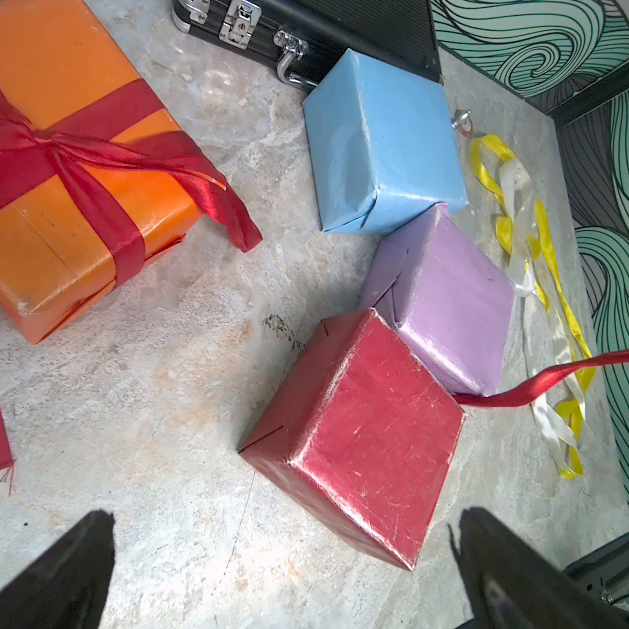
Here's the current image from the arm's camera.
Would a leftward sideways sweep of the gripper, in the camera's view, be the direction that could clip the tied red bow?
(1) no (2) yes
2
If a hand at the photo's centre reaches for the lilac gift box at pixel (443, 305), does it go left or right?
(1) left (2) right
2
